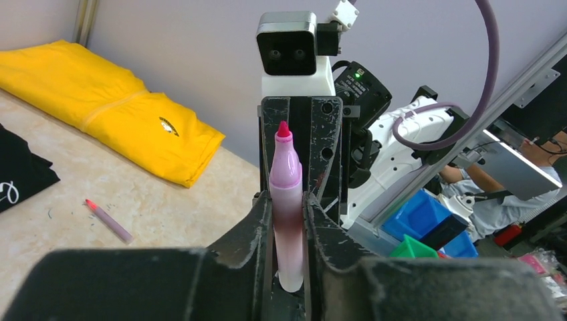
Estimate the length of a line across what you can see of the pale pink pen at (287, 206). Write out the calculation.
Physical span ≈ 1.4 cm
Edges: (272, 207), (301, 206)
Apparent span = √((301 − 272)² + (207 − 206)²) = 29 px
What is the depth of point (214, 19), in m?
0.725
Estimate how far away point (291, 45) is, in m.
0.207
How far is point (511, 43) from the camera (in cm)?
67.1
